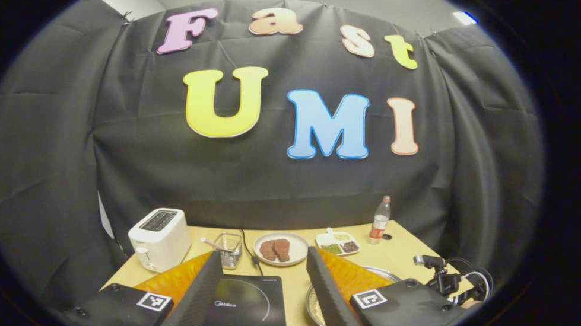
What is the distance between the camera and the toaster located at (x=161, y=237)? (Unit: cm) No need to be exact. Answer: 41 centimeters or so.
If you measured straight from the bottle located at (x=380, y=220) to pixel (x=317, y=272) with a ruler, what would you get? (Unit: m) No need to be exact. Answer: The distance is about 0.70 meters.
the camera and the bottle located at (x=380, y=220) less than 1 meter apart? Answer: yep
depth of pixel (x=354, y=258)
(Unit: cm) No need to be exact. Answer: 62 centimeters, roughly.
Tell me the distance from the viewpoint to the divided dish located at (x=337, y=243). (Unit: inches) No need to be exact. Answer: That's 28 inches.
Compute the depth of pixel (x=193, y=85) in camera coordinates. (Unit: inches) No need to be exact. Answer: Around 25 inches.
